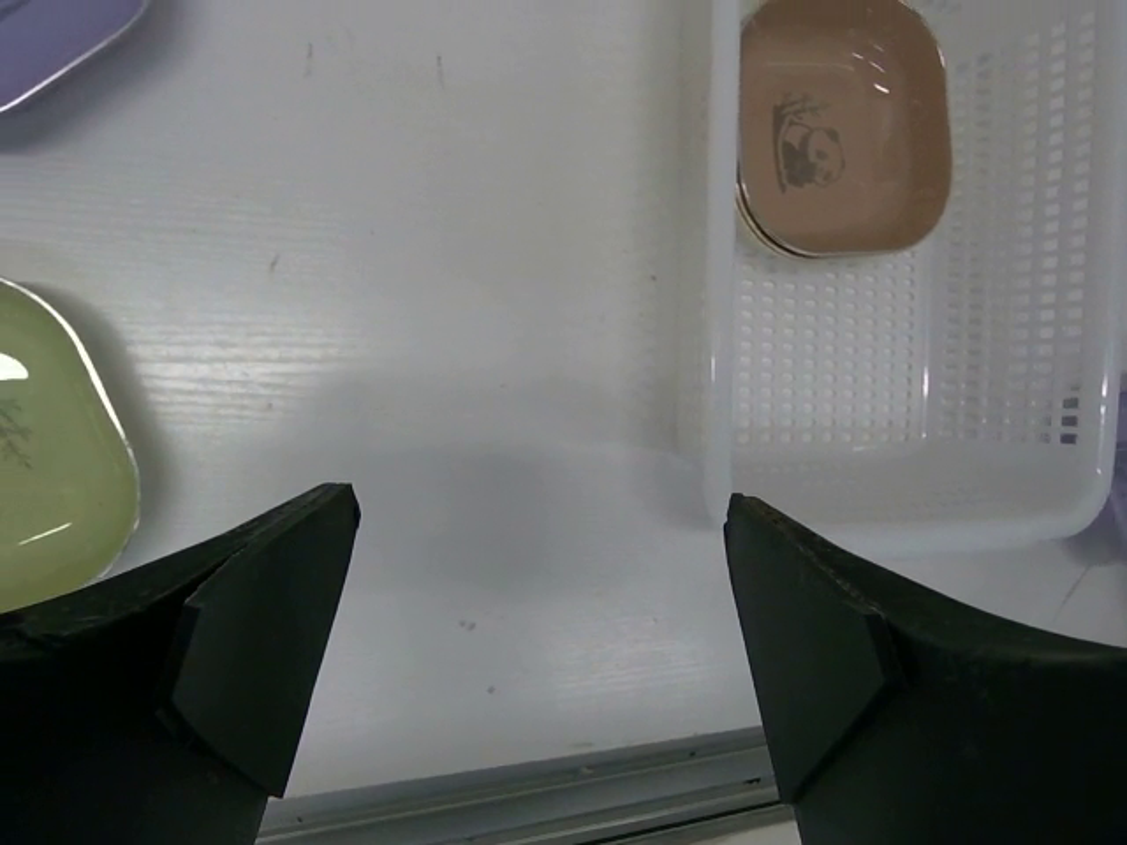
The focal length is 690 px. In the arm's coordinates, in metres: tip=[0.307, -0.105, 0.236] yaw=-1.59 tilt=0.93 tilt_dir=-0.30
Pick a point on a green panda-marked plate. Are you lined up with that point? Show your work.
Green panda-marked plate: pixel (67, 467)
Where the gripper would land if it went straight down: (403, 458)
Gap right in the image ≈ -0.151 m
Gap up in the image ≈ -0.002 m
Image right, in the arm's axes = (cos(yaw), sin(yaw)) = (cos(-1.59), sin(-1.59)) = (-0.019, -1.000)
Image up, in the arm's axes = (-sin(yaw), cos(yaw)) = (1.000, -0.019)
Move = gap right · image right + gap up · image up = -0.151 · (-0.019, -1.000) + (-0.002) · (1.000, -0.019) = (0.001, 0.151) m
Target = tip + move = (0.307, -0.105) + (0.001, 0.151) = (0.308, 0.046) m
Length of the move = √(0.001² + 0.151²) = 0.151 m
Lined up (within 0.02 m)? 0.151 ≥ 0.02, so no
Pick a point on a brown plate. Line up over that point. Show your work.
Brown plate: pixel (842, 78)
Where the gripper would land if it went straight down: (403, 458)
Gap right in the image ≈ 0.239 m
Gap up in the image ≈ 0.219 m
Image right, in the arm's axes = (cos(yaw), sin(yaw)) = (cos(-1.59), sin(-1.59)) = (-0.019, -1.000)
Image up, in the arm's axes = (-sin(yaw), cos(yaw)) = (1.000, -0.019)
Move = gap right · image right + gap up · image up = 0.239 · (-0.019, -1.000) + 0.219 · (1.000, -0.019) = (0.214, -0.243) m
Target = tip + move = (0.307, -0.105) + (0.214, -0.243) = (0.521, -0.348) m
Length of the move = √(0.214² + (-0.243)²) = 0.324 m
Lined up to begin with (within 0.02 m)? 0.324 ≥ 0.02, so no
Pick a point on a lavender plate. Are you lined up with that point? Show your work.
Lavender plate: pixel (48, 36)
Where the gripper would land if it went straight down: (403, 458)
Gap right in the image ≈ -0.156 m
Gap up in the image ≈ 0.189 m
Image right, in the arm's axes = (cos(yaw), sin(yaw)) = (cos(-1.59), sin(-1.59)) = (-0.019, -1.000)
Image up, in the arm's axes = (-sin(yaw), cos(yaw)) = (1.000, -0.019)
Move = gap right · image right + gap up · image up = -0.156 · (-0.019, -1.000) + 0.189 · (1.000, -0.019) = (0.192, 0.152) m
Target = tip + move = (0.307, -0.105) + (0.192, 0.152) = (0.499, 0.047) m
Length of the move = √(0.192² + 0.152²) = 0.245 m
Lined up (within 0.02 m)? 0.245 ≥ 0.02, so no
